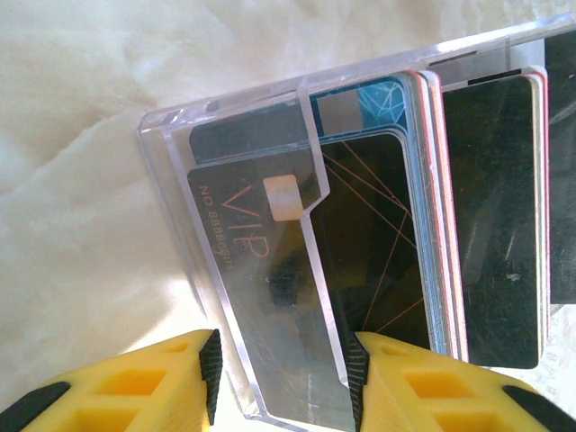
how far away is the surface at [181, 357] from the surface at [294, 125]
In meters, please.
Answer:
0.054 m
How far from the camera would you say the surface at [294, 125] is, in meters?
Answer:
0.076 m
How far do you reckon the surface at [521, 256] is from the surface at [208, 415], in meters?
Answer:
0.087 m
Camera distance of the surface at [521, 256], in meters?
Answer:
0.090 m
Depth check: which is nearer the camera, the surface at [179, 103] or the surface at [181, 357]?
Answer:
the surface at [181, 357]
